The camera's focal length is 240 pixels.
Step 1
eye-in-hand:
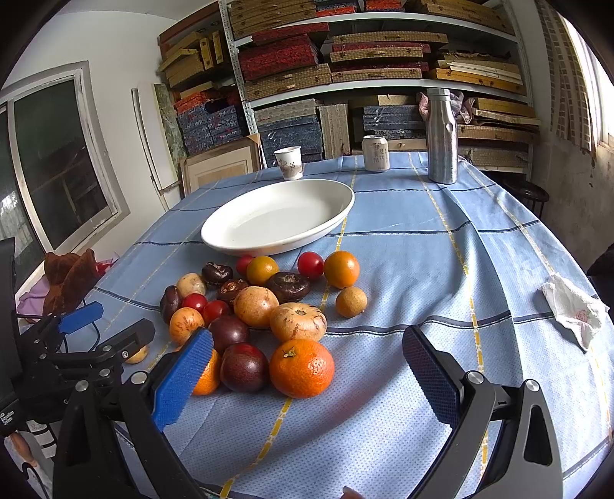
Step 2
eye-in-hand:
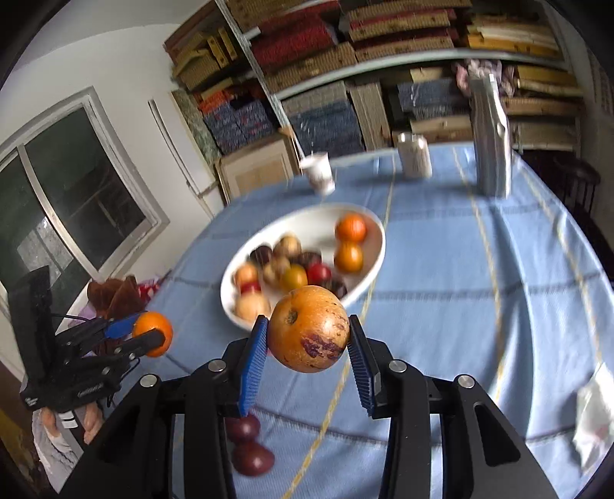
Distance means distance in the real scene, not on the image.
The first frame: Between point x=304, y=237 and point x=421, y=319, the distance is 6.3 inches.
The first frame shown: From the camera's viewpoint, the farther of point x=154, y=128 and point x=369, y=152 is point x=154, y=128.
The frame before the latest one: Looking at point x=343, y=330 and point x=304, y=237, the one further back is point x=304, y=237.
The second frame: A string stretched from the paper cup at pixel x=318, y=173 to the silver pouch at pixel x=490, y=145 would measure 14.6 inches.
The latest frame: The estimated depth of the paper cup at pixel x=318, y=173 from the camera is 20.2 inches.
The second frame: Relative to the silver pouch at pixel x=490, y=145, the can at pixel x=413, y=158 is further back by 5.7 inches.
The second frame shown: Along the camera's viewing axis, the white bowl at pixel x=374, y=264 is 10.7 inches out.
